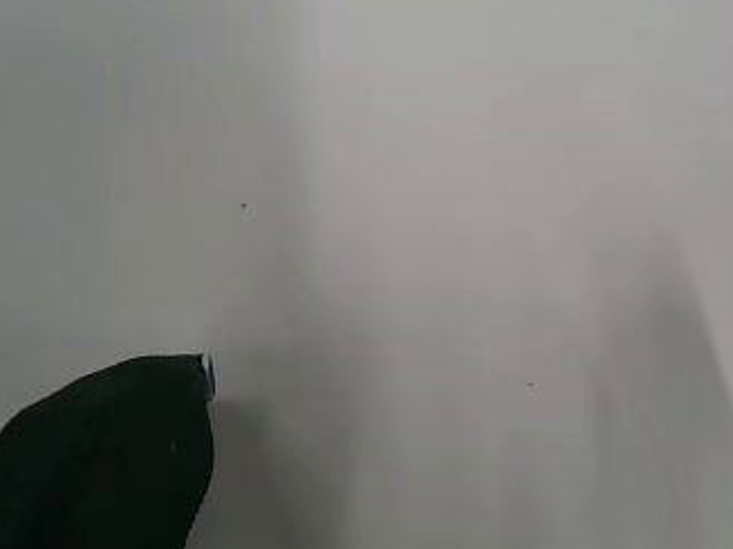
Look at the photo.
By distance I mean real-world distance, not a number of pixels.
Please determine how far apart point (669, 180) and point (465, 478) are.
0.064 m.
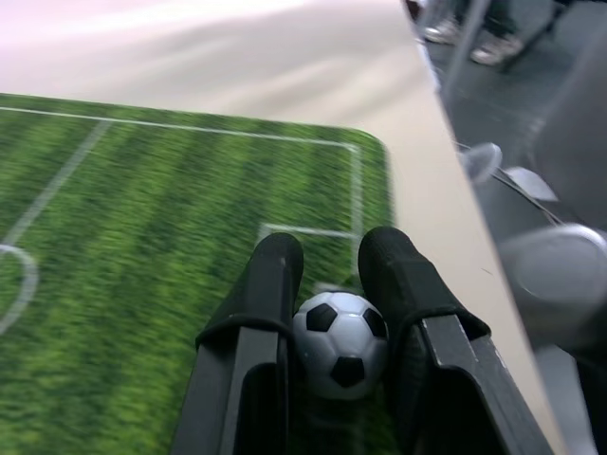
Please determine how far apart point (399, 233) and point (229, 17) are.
0.244 m.
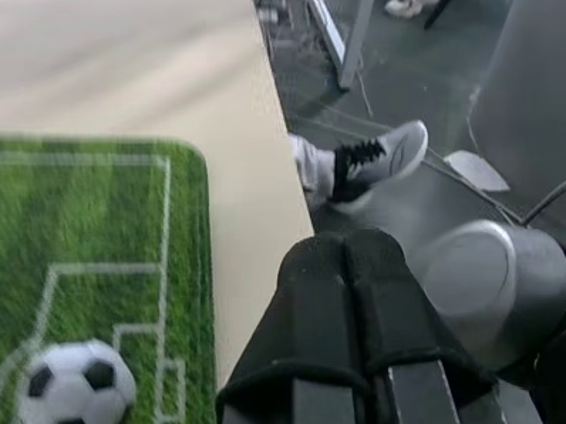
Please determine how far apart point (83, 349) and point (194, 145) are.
0.098 m.
